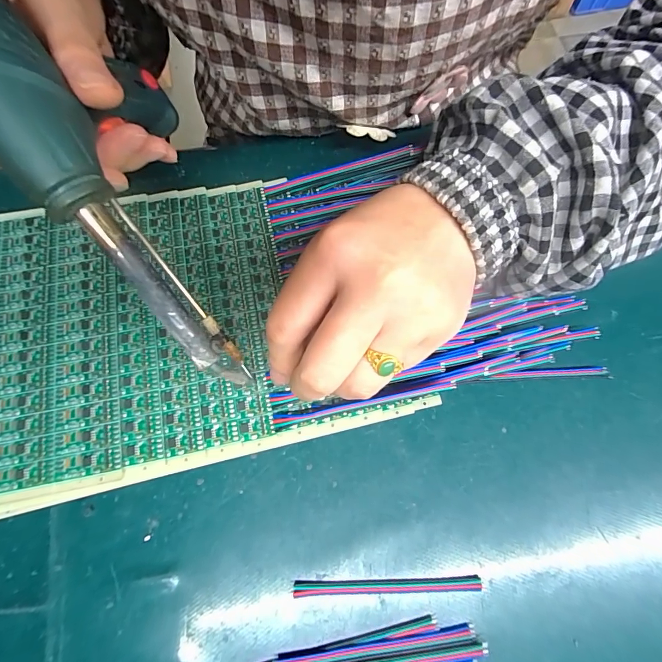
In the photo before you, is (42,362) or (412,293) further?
(42,362)

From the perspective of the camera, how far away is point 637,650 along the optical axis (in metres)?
0.179

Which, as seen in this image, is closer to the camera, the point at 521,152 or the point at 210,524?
the point at 521,152

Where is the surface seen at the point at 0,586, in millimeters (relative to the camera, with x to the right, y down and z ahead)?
(-173, 134, 193)

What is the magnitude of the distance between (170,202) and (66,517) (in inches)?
7.52

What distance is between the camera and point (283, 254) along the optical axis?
9.08 inches

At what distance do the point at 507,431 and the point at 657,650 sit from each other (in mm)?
118

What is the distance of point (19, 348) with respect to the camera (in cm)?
20.0

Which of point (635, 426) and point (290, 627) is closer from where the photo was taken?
point (290, 627)

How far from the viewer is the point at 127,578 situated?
192 millimetres

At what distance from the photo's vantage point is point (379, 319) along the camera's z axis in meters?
0.141

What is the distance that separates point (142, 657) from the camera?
184 millimetres

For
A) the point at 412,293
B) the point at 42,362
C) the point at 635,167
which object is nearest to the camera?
the point at 412,293

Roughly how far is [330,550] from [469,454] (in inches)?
3.61

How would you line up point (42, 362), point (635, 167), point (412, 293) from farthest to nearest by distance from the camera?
point (42, 362)
point (635, 167)
point (412, 293)

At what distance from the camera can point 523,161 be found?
0.506 ft

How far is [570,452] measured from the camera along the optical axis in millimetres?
205

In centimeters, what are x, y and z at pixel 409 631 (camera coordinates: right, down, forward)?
(3.9, 15.0, 18.3)

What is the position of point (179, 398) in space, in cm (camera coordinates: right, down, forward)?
(-8.2, 3.6, 19.9)

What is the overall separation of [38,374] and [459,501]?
9.30 inches

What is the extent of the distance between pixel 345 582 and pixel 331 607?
1.3 cm

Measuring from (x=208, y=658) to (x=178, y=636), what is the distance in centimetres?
1.9

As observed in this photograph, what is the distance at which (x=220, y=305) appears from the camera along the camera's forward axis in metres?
0.217
